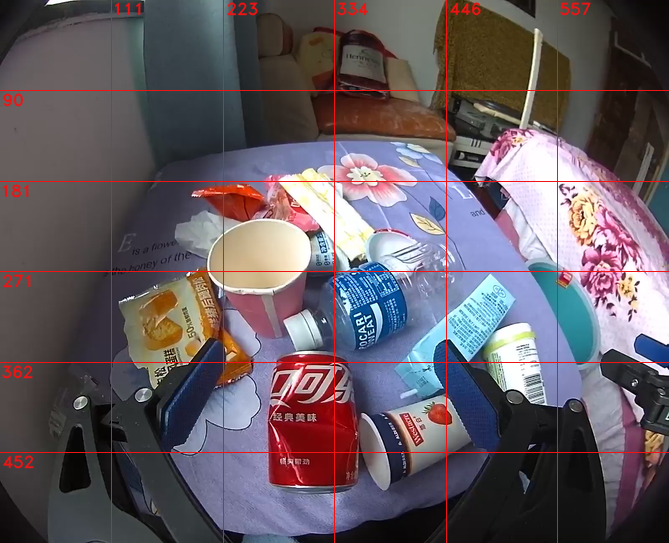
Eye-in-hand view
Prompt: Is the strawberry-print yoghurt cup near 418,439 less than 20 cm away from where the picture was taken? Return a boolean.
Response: true

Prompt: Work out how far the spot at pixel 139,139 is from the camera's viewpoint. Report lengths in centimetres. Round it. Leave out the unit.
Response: 37

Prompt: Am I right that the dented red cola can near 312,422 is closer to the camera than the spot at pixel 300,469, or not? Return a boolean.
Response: false

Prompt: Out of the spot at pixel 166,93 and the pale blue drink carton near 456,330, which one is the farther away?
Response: spot at pixel 166,93

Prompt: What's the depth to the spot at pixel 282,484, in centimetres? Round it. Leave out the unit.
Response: 11

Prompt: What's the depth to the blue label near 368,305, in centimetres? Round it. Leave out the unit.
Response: 18

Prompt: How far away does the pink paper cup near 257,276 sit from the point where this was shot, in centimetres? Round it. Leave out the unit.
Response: 21

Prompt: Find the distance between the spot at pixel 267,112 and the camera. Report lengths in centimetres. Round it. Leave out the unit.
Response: 81

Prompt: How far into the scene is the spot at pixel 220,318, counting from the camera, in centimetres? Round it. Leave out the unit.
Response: 22

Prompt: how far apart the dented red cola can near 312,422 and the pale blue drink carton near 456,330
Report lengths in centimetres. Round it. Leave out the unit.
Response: 13

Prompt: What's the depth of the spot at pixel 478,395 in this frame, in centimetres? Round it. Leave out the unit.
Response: 7

